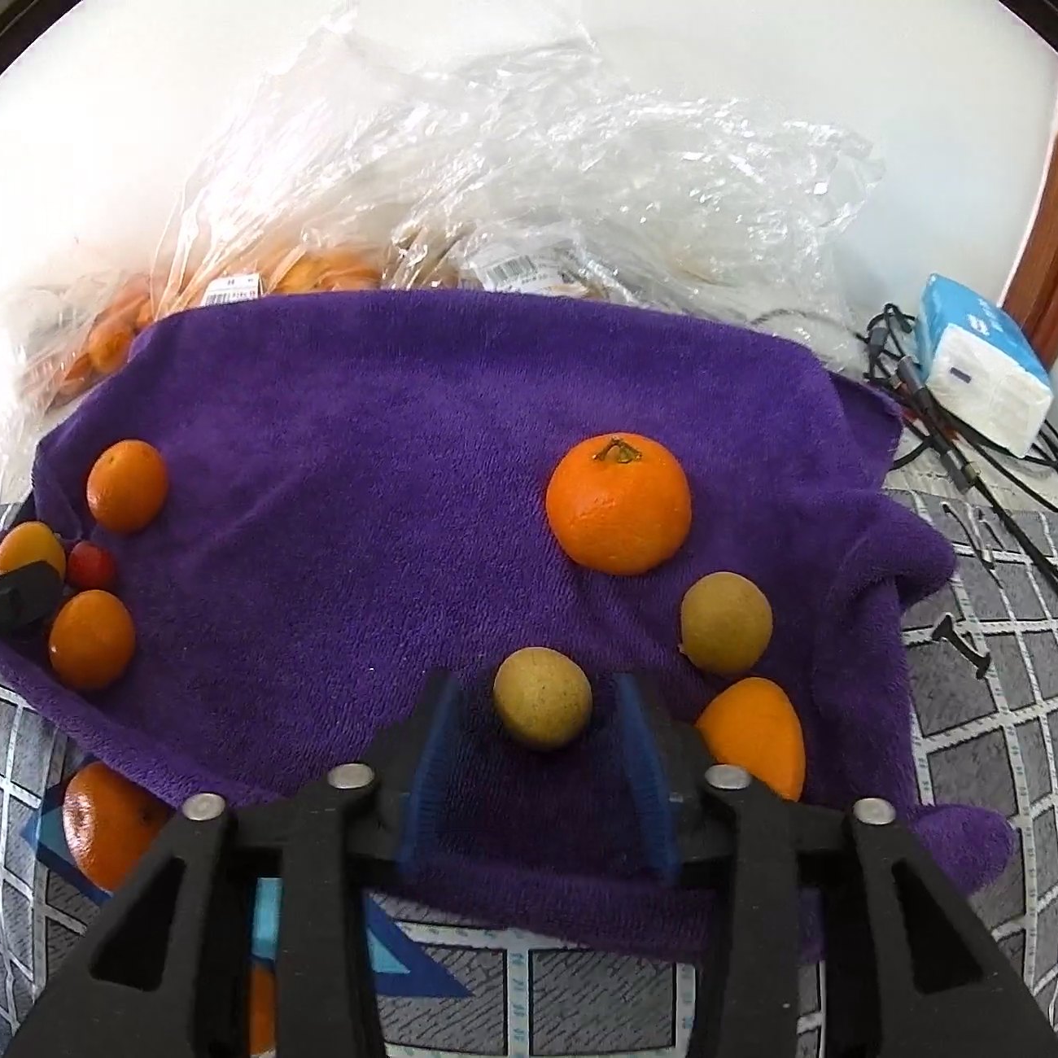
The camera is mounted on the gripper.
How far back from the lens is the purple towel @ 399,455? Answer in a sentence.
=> In camera coordinates, the purple towel @ 399,455 has a depth of 179 millimeters.
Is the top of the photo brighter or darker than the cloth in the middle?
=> The top of the photo is brighter than the cloth in the middle.
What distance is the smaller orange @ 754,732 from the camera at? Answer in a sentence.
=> The smaller orange @ 754,732 sits 99 millimeters from the camera.
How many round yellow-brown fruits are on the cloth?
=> There are two round yellow-brown fruits on the cloth.
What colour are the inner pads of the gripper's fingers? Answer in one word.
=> Blue
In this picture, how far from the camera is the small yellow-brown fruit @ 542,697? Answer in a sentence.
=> The range from the camera to the small yellow-brown fruit @ 542,697 is 112 millimeters.
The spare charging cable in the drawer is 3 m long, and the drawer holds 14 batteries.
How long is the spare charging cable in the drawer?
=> The spare charging cable is 3 m long.
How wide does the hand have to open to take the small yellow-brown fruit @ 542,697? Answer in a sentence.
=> The small yellow-brown fruit @ 542,697 measures 25 millimeters across.
